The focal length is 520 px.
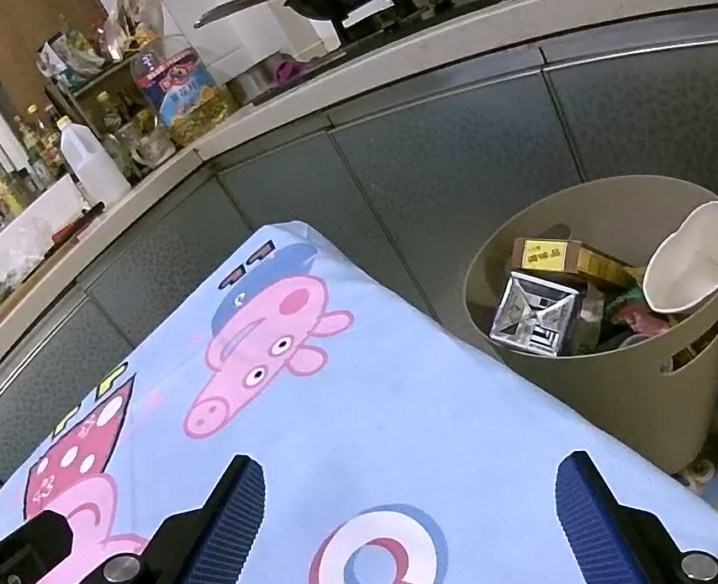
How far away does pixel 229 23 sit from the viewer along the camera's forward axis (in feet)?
4.370

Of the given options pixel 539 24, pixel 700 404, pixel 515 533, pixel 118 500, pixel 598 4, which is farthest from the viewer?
pixel 539 24

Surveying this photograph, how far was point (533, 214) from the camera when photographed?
0.436 meters

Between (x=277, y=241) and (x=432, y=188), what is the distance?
0.284 metres

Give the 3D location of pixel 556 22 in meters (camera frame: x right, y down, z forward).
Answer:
(0.198, -0.287, 0.460)

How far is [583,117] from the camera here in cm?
52.5

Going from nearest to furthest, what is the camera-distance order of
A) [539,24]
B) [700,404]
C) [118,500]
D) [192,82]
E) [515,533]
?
[515,533] → [700,404] → [118,500] → [539,24] → [192,82]

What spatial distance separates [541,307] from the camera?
0.302m

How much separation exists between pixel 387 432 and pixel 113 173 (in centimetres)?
108.7

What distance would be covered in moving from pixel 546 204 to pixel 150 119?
1.352 metres

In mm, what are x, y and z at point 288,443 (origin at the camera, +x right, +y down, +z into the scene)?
(-46, 96, 321)

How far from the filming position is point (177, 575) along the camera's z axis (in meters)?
0.074

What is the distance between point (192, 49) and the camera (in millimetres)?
1215

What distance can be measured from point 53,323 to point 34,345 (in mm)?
55

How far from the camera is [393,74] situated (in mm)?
643

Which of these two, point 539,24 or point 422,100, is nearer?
point 539,24

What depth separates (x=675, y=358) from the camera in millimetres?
289

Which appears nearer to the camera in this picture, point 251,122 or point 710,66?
point 710,66

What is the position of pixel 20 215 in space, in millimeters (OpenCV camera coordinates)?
(-953, -230, 1217)

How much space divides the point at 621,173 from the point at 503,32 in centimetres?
21.2

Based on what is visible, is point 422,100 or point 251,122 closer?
point 422,100

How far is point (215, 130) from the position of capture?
1117mm

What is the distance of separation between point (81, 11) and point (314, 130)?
1.209 m
